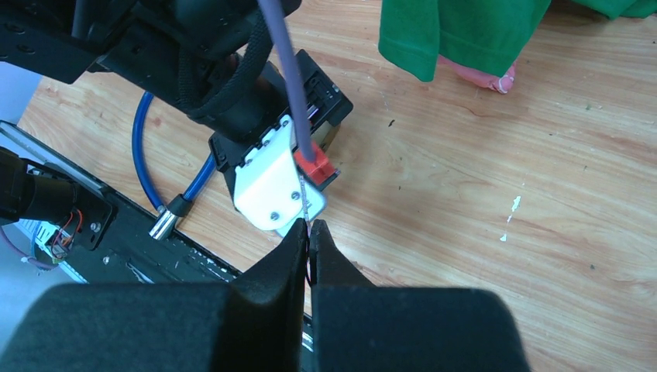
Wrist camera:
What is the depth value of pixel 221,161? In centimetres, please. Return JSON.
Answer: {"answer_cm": 28.5}
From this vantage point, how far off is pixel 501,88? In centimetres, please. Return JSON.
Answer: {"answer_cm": 30.3}
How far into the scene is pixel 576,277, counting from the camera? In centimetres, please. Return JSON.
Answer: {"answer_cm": 26.3}
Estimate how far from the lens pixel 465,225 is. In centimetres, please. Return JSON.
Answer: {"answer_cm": 30.1}
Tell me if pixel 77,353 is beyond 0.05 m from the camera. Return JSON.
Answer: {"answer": false}
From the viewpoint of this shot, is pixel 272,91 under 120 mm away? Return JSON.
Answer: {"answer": false}
